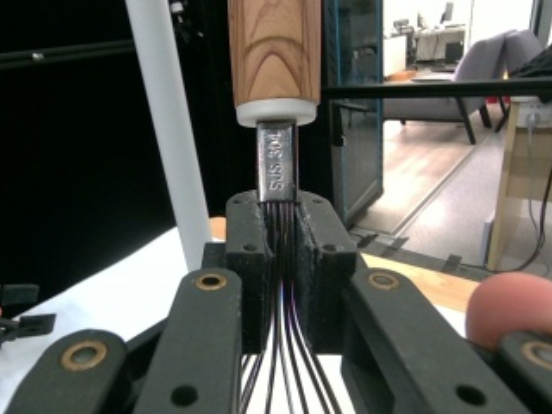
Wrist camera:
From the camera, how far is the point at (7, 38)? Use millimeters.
It's 955 millimeters away.
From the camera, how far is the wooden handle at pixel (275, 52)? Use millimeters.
It's 95 millimeters away.
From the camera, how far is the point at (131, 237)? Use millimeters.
It's 1373 millimeters away.
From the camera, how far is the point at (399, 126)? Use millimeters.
It's 4028 millimeters away.
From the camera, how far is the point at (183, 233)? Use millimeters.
It's 218 millimeters away.
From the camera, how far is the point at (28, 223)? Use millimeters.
It's 1061 millimeters away.
